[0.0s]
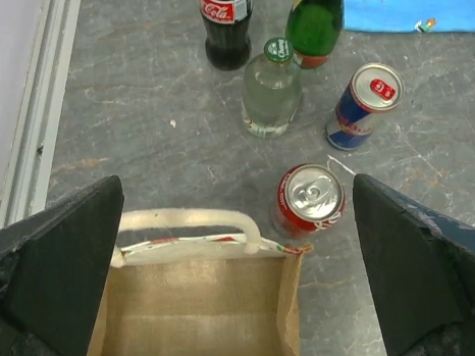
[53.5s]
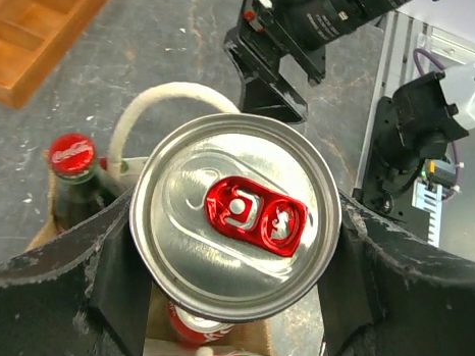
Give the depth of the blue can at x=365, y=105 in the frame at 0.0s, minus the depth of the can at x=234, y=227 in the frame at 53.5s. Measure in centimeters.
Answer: 29.2 cm
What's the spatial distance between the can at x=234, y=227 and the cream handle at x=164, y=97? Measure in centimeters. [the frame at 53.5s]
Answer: 19.0 cm
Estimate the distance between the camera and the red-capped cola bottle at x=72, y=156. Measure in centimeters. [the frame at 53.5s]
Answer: 23.8 cm
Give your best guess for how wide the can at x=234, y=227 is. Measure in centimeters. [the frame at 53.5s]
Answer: 5.1 cm
